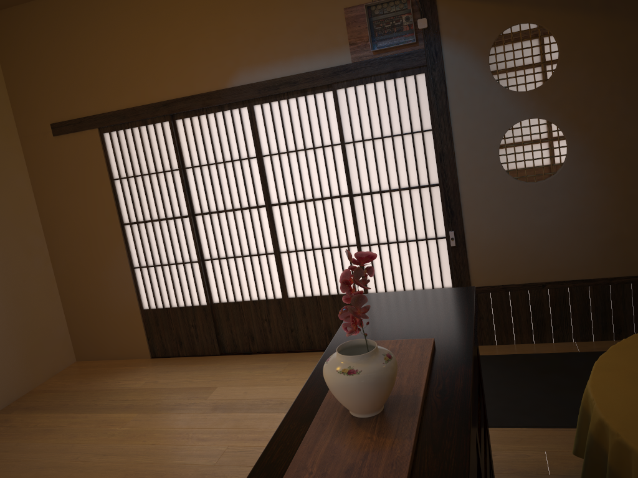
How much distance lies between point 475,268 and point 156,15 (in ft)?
9.77

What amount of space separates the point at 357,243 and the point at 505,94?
1.44 meters

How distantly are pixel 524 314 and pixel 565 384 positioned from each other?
66 cm

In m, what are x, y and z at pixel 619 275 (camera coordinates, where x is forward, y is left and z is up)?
(3.61, -1.97, -0.34)

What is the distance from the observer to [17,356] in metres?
4.44

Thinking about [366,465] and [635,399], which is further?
[635,399]

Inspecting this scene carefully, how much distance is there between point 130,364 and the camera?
15.5 feet

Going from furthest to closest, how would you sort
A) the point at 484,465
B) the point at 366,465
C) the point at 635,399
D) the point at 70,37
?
the point at 70,37 > the point at 484,465 > the point at 635,399 > the point at 366,465

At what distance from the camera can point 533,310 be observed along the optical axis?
3.80 metres

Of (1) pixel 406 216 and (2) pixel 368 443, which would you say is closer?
(2) pixel 368 443

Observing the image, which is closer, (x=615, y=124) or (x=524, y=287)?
(x=615, y=124)

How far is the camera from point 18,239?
458cm

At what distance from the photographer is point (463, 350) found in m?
1.70

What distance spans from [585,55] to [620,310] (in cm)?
167

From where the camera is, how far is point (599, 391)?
186cm

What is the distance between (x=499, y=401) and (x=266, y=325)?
6.40 feet

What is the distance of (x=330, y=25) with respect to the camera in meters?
3.79

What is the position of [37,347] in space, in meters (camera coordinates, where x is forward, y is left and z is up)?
(4.64, 2.37, -1.05)

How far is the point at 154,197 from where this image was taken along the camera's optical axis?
4.47m

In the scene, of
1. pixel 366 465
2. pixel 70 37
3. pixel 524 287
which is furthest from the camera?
pixel 70 37

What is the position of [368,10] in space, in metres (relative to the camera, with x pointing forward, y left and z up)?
(3.68, -0.33, 1.42)

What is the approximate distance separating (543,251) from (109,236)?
11.2ft

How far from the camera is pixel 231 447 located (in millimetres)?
3180
